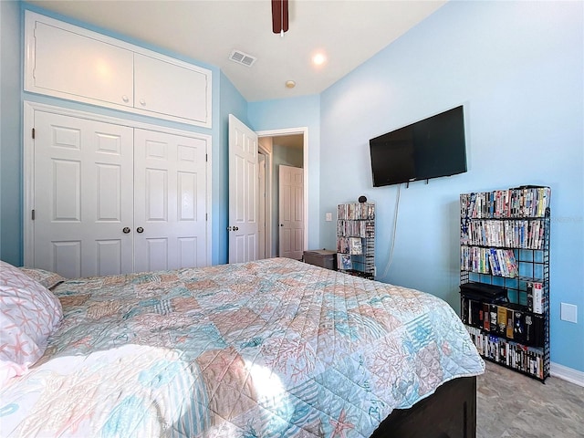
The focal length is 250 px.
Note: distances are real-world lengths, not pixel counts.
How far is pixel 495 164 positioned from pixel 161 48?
339 centimetres

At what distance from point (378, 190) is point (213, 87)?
7.67 feet

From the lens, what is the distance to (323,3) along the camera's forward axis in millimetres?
2107

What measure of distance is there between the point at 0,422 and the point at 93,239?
244cm

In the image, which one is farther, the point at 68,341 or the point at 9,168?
the point at 9,168

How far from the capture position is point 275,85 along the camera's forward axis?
3.39 m

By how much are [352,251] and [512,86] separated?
190 cm

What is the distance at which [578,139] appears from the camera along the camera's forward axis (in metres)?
1.54

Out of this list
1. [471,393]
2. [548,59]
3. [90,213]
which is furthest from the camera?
[90,213]

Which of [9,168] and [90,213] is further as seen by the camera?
[90,213]

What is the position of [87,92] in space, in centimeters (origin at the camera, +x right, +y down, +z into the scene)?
(-192, -118, 232)

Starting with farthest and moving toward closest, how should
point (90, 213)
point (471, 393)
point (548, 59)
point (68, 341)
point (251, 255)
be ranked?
point (251, 255) > point (90, 213) > point (548, 59) > point (471, 393) > point (68, 341)

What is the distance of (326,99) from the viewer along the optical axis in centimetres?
353

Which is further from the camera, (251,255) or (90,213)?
(251,255)

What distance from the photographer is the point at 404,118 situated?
257 cm

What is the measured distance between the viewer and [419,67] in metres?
2.44

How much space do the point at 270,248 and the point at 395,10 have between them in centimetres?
391

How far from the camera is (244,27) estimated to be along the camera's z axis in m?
2.39

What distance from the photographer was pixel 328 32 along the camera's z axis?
245cm

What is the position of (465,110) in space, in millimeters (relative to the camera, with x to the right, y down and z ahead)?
(1455, -905, 2074)

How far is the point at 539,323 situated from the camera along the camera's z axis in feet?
4.99

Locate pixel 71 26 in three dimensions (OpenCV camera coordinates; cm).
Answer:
(-200, -175, 225)

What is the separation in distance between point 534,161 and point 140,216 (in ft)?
11.2
